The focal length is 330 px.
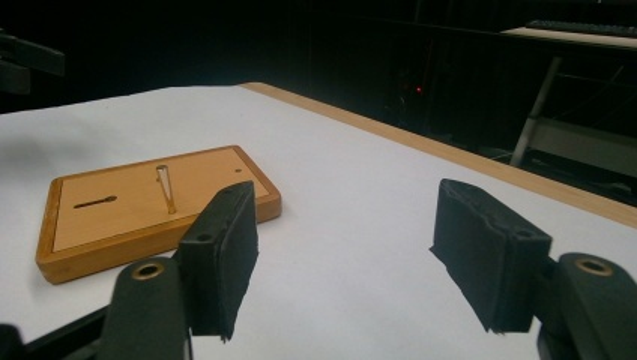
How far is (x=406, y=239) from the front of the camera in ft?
0.90

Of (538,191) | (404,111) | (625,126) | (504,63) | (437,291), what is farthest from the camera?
(404,111)

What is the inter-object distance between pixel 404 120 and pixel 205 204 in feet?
6.23

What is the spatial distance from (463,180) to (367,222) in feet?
0.47

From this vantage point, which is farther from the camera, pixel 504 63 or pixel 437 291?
pixel 504 63

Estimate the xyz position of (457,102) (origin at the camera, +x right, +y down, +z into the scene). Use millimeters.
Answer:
(819, -453, 1913)

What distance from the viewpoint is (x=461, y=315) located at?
0.21m

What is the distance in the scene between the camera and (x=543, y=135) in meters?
1.39

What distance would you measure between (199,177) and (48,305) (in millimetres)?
139

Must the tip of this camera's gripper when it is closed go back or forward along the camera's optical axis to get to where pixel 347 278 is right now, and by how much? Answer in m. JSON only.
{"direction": "forward", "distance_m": 0.122}

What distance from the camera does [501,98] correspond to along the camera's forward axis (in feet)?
5.78

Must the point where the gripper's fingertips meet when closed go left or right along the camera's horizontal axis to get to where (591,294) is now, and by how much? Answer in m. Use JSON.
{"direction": "right", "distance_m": 0.038}

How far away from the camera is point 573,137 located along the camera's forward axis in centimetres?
130.5

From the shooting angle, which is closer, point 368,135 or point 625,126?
point 368,135

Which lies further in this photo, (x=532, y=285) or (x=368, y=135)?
(x=368, y=135)

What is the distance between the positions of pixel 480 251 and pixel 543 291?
1.5 cm

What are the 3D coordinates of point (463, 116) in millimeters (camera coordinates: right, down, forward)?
(860, -376, 1925)

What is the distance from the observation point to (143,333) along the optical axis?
5.0 centimetres

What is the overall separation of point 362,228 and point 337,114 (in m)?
0.32

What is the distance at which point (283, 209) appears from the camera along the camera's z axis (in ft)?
0.99

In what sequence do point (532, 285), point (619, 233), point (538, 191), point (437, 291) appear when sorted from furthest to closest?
point (538, 191)
point (619, 233)
point (437, 291)
point (532, 285)

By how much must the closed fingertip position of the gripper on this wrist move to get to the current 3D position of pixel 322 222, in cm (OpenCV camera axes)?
(-0.5, 3.1, 17.5)

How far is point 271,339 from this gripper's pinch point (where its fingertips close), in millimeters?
122

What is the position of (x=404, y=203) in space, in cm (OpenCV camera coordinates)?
(8.5, 2.3, 32.1)

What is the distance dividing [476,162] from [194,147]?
362 millimetres

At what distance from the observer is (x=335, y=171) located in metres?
0.37

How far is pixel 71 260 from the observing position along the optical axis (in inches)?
8.23
